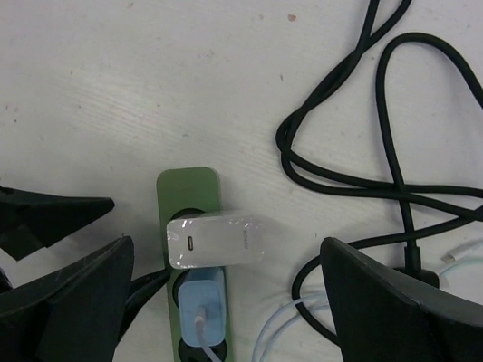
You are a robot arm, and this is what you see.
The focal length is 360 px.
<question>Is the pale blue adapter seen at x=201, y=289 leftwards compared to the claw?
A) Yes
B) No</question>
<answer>A</answer>
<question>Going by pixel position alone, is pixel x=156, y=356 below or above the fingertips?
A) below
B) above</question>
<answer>A</answer>
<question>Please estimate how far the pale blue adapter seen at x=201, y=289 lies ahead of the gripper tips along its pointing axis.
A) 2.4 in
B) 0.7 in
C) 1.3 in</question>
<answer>B</answer>
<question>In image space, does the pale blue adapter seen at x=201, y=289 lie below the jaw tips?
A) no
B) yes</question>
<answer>B</answer>
